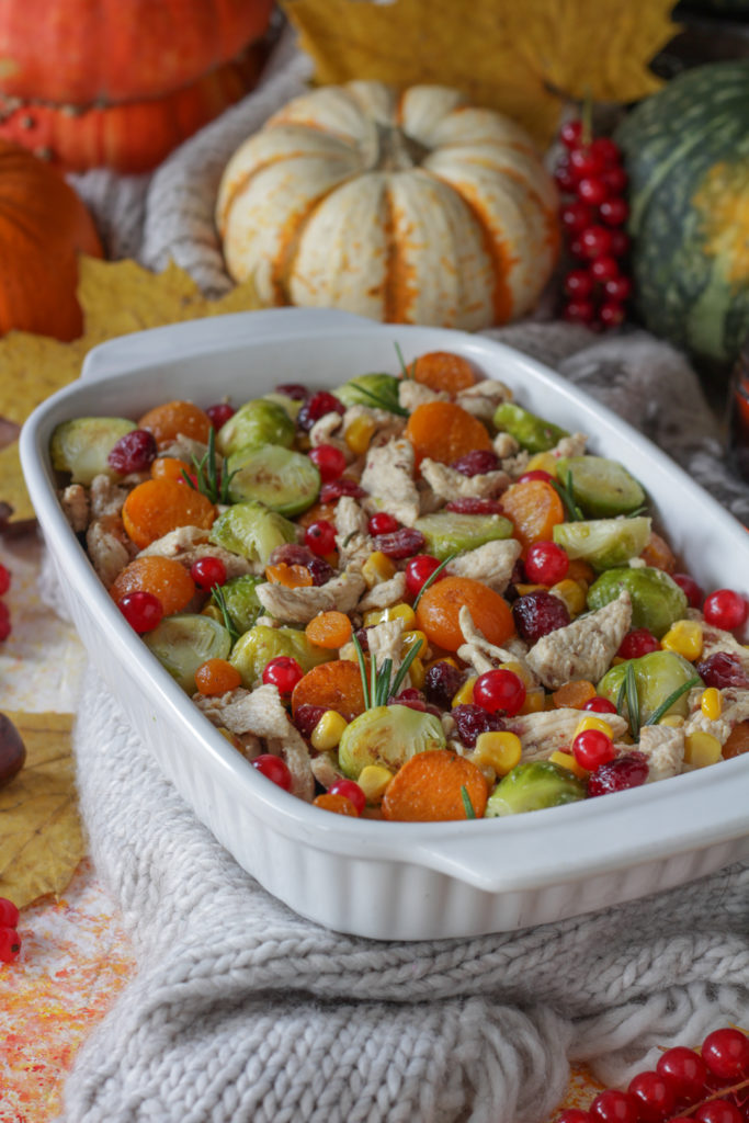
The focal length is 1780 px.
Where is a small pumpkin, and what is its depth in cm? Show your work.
Pixel: (392, 208)
Opposite edges: (220, 189), (557, 226)
Apparent size = √((557 − 220)² + (226 − 189)²) = 339 px
True size ≈ 14.3 cm
Distance from the camera = focal length × true size / apparent size = 1780 × 14.3 / 339 = 75.1 cm
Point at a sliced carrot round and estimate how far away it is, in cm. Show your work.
Pixel: (435, 789)
Opposite edges: (383, 796), (486, 783)
Apparent size = √((486 − 383)² + (796 − 783)²) = 104 px
True size ≈ 2.8 cm
Distance from the camera = focal length × true size / apparent size = 1780 × 2.8 / 104 = 47.9 cm
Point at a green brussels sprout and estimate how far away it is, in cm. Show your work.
Pixel: (651, 682)
Opposite edges: (597, 687), (701, 680)
Apparent size = √((701 − 597)² + (687 − 680)²) = 104 px
True size ≈ 3.1 cm
Distance from the camera = focal length × true size / apparent size = 1780 × 3.1 / 104 = 53.1 cm
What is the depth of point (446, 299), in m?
0.743
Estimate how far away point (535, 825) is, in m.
0.450
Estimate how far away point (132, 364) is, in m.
0.637
